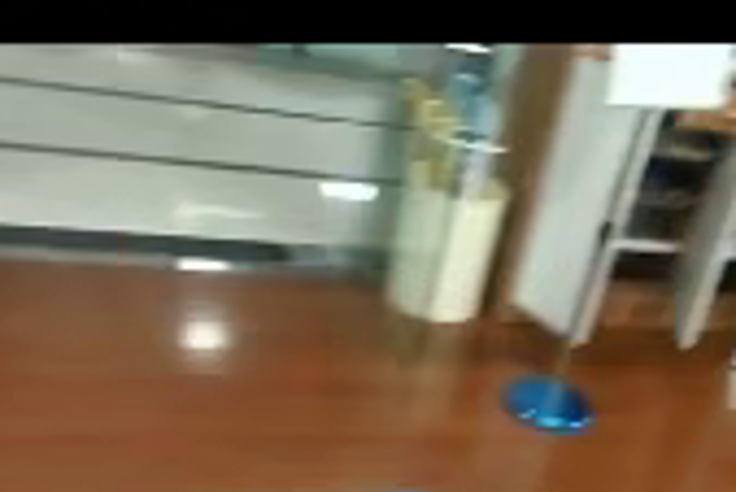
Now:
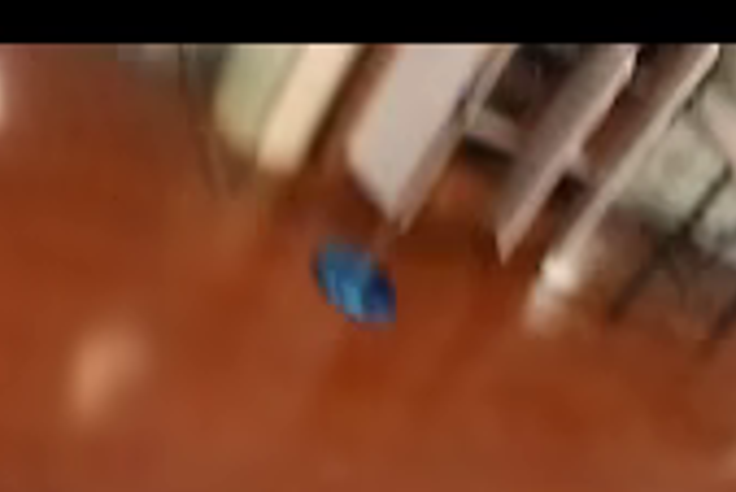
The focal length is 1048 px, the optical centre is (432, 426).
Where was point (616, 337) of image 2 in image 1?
out of view
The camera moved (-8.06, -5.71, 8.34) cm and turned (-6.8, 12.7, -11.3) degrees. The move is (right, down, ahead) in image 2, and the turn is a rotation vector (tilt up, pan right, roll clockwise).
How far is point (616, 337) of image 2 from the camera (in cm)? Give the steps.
In image 1: out of view, so can't triangulate
Depth by eye ≈ 382.2 cm
